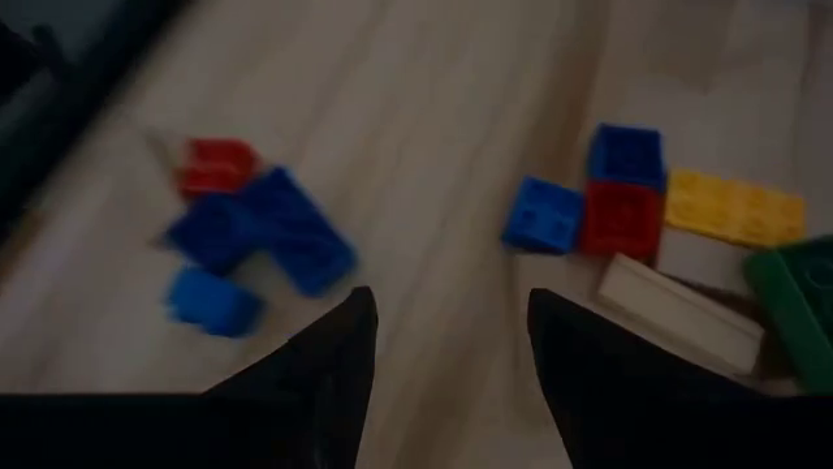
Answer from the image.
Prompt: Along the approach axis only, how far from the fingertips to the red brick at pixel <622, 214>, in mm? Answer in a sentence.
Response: Only counting the approach direction, the red brick at pixel <622, 214> is forward of the fingertip plane by 101 millimetres.

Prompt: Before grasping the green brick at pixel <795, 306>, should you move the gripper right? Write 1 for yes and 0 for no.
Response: 1

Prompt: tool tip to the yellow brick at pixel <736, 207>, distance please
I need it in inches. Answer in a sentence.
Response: The straight-line distance between the gripper tips and the yellow brick at pixel <736, 207> is 7.1 inches.

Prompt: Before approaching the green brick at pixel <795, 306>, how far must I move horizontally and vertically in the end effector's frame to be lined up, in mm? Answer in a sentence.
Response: The alignment correction needed for the green brick at pixel <795, 306> in the gripper frame is 148 millimetres right and 32 millimetres down.

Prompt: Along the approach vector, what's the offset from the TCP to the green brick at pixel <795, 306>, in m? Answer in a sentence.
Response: Measured along the approach axis, the fingertips are short of the green brick at pixel <795, 306> by 0.059 metres.

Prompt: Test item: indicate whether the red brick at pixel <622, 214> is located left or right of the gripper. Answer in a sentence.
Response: From the hand's current position, the red brick at pixel <622, 214> is to the right.

